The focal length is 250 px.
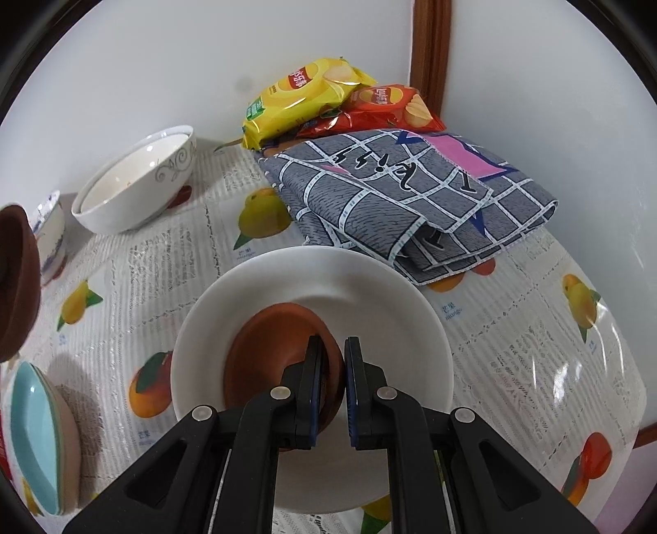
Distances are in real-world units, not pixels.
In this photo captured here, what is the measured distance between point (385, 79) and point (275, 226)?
411 mm

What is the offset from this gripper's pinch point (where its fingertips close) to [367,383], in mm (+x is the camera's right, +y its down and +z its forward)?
(11, 1, -42)

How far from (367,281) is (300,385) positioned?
6.3 cm

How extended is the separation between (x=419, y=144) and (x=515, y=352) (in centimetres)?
21.9

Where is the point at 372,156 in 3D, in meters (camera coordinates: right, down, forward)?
(0.037, -0.118, 0.220)

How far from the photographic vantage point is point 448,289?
0.180 meters

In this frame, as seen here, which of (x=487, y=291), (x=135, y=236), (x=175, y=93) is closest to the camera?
(x=487, y=291)

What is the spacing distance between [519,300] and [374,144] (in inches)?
7.82

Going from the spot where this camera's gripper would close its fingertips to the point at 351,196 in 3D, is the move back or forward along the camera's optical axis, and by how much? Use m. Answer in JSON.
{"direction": "forward", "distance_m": 0.021}

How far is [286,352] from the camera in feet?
0.398

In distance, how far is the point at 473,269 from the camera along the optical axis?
189 millimetres

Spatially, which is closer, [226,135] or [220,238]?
[220,238]

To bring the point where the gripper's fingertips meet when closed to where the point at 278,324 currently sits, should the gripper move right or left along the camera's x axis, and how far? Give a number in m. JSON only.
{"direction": "left", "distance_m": 0.028}

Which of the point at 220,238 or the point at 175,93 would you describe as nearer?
the point at 220,238

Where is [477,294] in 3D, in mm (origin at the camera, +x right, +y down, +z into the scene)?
(113, 11, 177)

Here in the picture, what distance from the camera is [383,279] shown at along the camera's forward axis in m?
0.122

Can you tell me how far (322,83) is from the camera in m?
0.240

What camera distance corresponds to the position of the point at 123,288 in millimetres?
184

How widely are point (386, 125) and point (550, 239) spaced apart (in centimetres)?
25.0

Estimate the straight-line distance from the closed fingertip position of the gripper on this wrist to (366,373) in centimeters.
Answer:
3.8

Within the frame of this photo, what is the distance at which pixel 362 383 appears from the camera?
0.084 m

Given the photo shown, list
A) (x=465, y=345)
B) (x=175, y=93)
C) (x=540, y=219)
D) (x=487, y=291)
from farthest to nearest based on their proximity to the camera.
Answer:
(x=175, y=93) → (x=540, y=219) → (x=487, y=291) → (x=465, y=345)

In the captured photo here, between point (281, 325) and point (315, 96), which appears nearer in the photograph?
point (281, 325)

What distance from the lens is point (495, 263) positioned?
19.4 cm

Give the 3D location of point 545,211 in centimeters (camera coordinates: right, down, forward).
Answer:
(20.9, -6.8, 17.9)

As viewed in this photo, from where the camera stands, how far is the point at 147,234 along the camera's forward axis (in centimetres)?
22.1

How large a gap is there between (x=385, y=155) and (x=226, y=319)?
20.3cm
